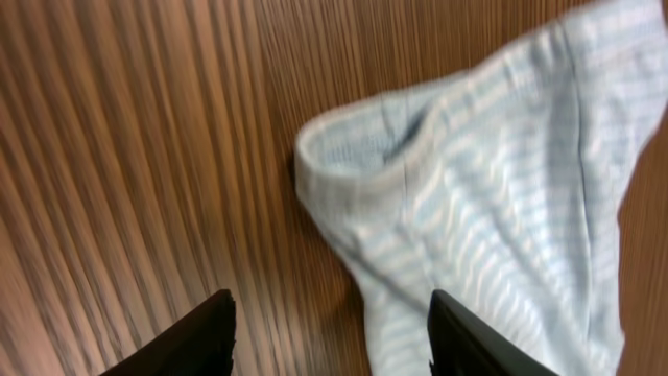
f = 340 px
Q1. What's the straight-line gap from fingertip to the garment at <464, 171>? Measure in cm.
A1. 9.8 centimeters

